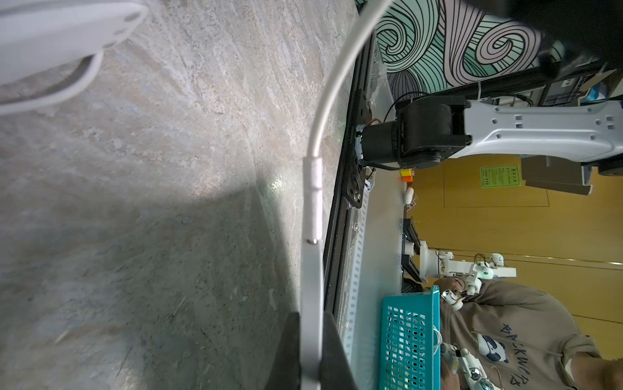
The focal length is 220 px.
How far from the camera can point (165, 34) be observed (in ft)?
0.430

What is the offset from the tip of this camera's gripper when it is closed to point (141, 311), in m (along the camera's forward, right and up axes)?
(0.022, -0.089, -0.006)

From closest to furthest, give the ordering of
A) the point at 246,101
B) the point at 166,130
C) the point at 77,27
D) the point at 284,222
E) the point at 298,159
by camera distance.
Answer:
the point at 77,27 < the point at 166,130 < the point at 246,101 < the point at 284,222 < the point at 298,159

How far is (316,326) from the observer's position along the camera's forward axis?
7.2 cm

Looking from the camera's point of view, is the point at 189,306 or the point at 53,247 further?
the point at 189,306

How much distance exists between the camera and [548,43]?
0.475 meters

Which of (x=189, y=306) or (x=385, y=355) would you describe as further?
(x=385, y=355)

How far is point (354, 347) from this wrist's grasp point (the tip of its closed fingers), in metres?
0.323

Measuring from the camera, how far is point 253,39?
190mm

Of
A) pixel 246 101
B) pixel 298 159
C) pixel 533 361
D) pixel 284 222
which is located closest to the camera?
pixel 246 101

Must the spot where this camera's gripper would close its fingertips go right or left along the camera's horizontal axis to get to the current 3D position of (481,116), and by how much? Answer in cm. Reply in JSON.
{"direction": "right", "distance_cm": 22.4}

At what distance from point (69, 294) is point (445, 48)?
708 mm

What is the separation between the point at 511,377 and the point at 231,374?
94.2 cm

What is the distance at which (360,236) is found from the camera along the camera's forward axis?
39.4 cm

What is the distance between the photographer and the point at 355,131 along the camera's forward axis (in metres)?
0.360

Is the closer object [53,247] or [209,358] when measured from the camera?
[53,247]

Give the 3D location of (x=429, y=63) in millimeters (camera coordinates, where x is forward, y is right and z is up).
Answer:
(550, 307, 319)

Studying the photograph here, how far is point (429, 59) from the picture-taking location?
1.777 ft

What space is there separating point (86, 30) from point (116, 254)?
90mm

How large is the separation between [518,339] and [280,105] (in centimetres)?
99.2

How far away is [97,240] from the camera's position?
104 mm

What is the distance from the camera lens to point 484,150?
11.45 inches

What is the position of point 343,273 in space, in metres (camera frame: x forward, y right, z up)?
(0.332, 0.055, -0.107)

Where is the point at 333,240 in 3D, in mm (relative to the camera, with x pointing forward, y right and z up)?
(307, 37, -55)

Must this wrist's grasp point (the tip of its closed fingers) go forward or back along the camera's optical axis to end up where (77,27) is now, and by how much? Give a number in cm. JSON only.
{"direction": "back", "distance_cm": 2.2}

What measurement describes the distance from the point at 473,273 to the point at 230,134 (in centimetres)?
91.3

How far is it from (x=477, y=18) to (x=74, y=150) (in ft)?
2.200
